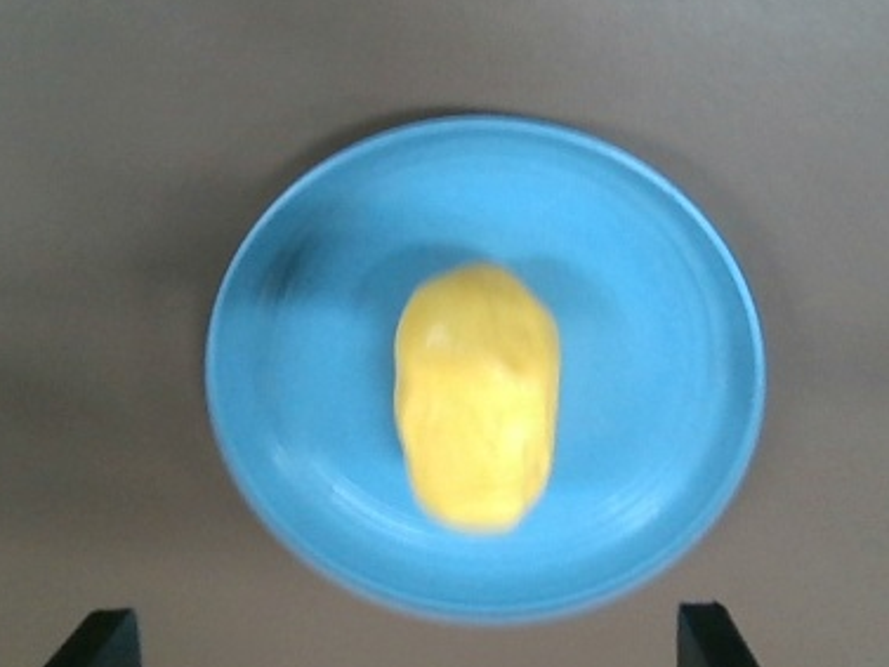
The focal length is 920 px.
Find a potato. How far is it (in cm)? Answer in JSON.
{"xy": [479, 392], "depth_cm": 28.8}
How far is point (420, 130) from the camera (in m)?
0.290
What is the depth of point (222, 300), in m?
0.316
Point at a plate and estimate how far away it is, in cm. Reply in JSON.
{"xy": [652, 359], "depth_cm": 33.2}
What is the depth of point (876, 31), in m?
0.296
